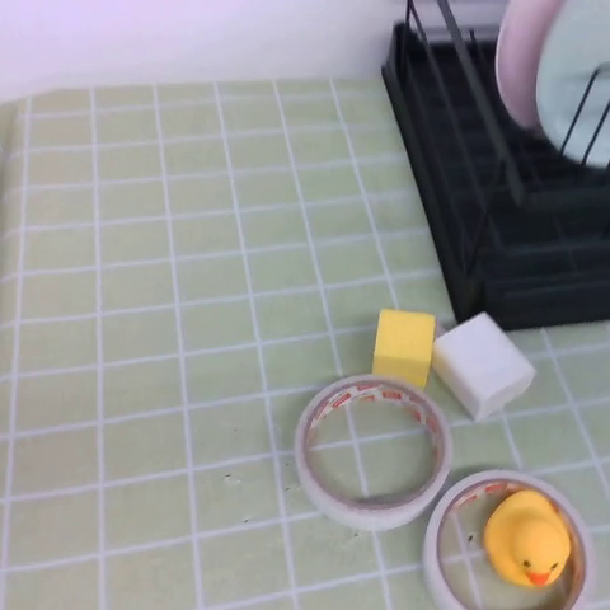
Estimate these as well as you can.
The yellow duck has a width of 2.0 inches.
The distance from the camera to the yellow duck is 16.2 inches.
